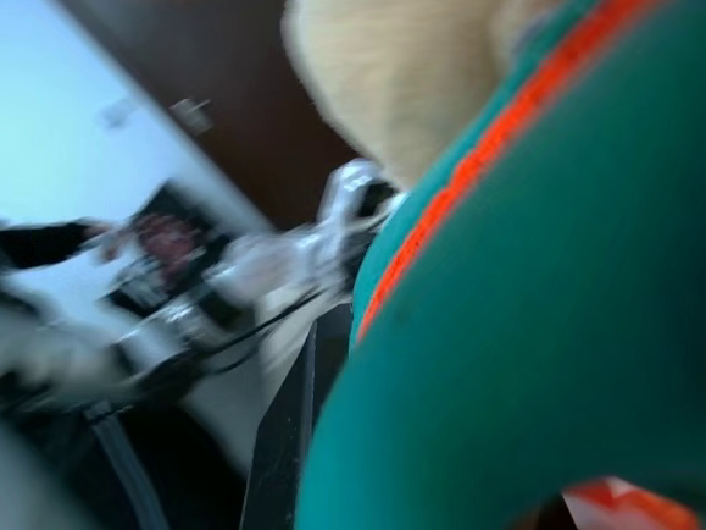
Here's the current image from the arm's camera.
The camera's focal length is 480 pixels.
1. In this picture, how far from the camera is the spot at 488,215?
About 2.4 in
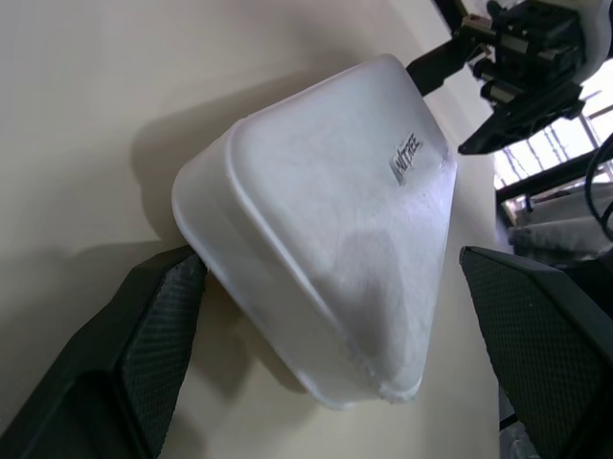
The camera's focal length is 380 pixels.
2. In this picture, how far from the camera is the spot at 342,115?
About 4.8 in
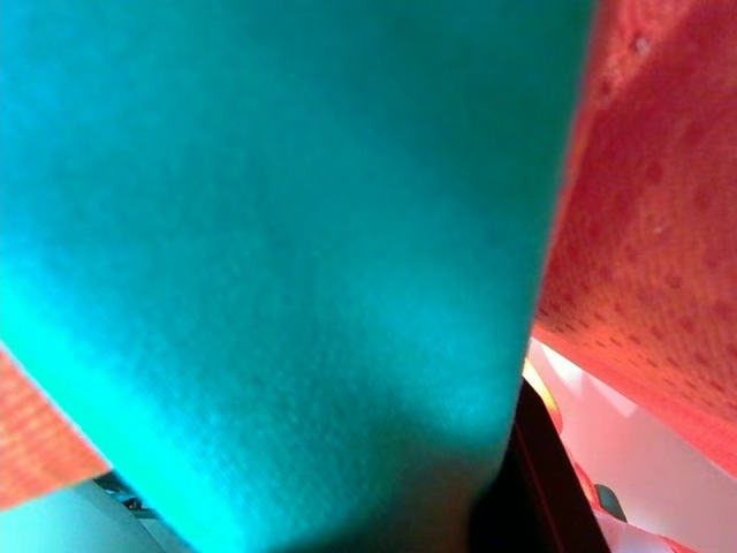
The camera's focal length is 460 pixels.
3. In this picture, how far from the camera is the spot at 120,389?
About 1.6 in
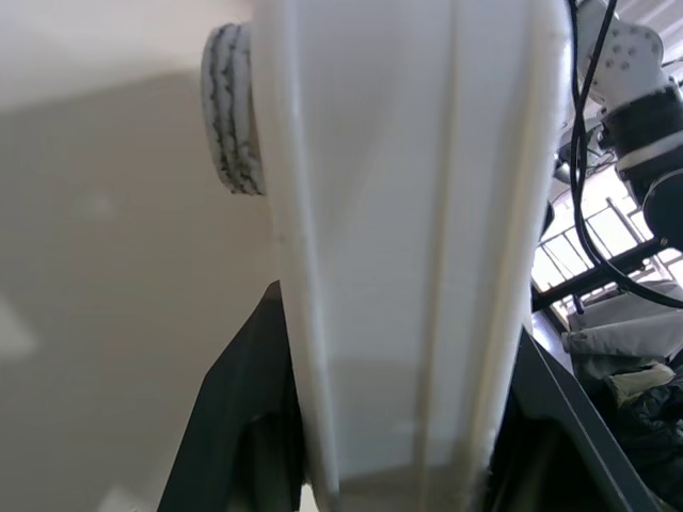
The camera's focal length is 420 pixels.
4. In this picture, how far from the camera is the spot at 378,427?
About 2.4 in
